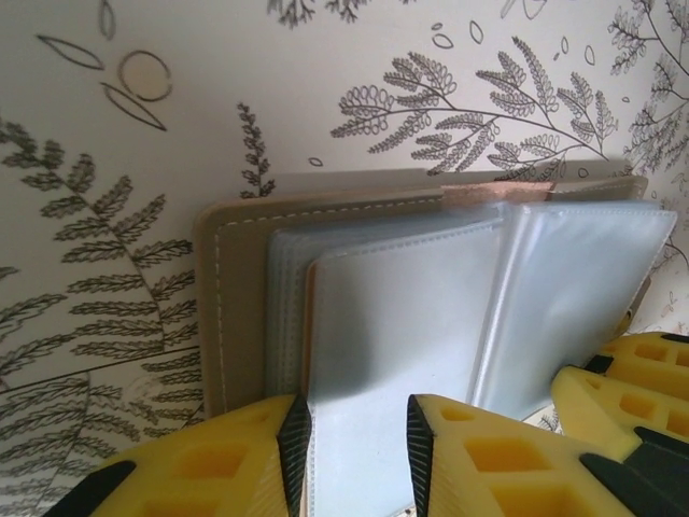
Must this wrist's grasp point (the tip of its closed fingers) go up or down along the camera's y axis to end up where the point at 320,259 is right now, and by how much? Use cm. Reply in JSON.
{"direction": "up", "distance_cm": 3.4}

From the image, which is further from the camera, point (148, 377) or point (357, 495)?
point (357, 495)

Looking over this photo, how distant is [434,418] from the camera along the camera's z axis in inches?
2.96

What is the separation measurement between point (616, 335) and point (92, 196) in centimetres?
19.9

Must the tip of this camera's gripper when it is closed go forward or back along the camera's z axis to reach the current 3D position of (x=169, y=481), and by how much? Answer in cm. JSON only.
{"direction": "back", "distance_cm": 3.5}

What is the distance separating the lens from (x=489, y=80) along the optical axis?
0.337 ft

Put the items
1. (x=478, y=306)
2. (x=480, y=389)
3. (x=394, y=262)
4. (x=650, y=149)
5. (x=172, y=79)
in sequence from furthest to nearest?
1. (x=650, y=149)
2. (x=480, y=389)
3. (x=478, y=306)
4. (x=394, y=262)
5. (x=172, y=79)

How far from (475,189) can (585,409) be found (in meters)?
0.095

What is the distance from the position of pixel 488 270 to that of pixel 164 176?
83 mm

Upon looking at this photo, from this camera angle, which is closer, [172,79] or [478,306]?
[172,79]

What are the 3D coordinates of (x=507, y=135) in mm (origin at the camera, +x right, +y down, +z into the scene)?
(43, -34, 113)

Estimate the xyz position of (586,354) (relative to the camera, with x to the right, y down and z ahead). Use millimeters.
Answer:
(96, 38, 167)

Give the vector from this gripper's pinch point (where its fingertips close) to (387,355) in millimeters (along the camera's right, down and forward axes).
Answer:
(8, -11, 8)

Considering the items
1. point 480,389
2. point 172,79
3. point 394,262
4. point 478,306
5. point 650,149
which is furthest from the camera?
point 650,149

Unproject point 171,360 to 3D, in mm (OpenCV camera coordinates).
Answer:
(-36, 20, 84)

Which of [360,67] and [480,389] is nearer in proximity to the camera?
[360,67]

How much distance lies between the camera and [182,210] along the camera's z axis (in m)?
0.075

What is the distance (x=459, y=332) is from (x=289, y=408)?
5.6 cm

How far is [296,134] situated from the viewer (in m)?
0.081

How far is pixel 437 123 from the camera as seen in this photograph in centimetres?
9.9

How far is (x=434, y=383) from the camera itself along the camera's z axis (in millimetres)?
119

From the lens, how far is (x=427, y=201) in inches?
4.09

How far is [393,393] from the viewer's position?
0.358ft

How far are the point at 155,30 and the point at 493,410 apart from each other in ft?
0.488

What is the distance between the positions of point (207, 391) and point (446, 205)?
72 millimetres

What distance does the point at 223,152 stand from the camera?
0.075 meters

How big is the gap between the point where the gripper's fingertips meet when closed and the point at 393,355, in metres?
0.017
